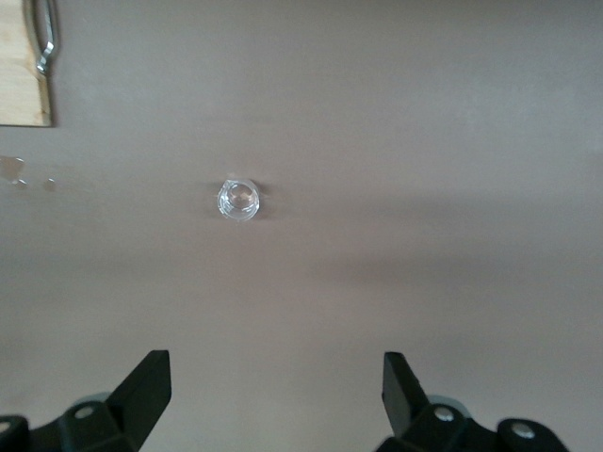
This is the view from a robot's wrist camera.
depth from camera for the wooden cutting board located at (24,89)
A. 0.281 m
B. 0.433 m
B
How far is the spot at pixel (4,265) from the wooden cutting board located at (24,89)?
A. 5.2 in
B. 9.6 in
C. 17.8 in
B
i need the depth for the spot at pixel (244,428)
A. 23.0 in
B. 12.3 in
A
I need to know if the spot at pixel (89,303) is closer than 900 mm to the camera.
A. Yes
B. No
A
